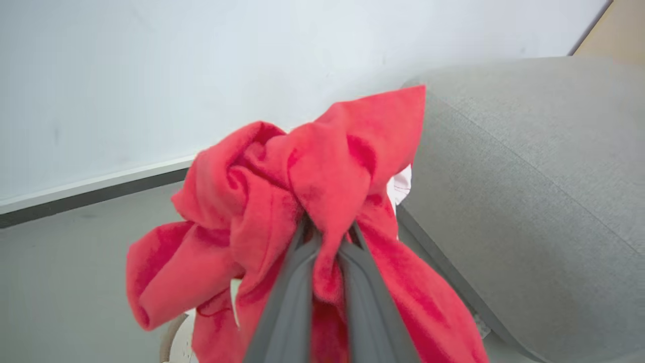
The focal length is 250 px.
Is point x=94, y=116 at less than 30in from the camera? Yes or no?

yes

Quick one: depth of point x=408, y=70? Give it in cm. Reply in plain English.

The range from the camera to point x=408, y=70 is 76cm.

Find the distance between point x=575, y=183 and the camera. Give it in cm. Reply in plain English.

From where the picture was taken, point x=575, y=183 is about 32cm away.

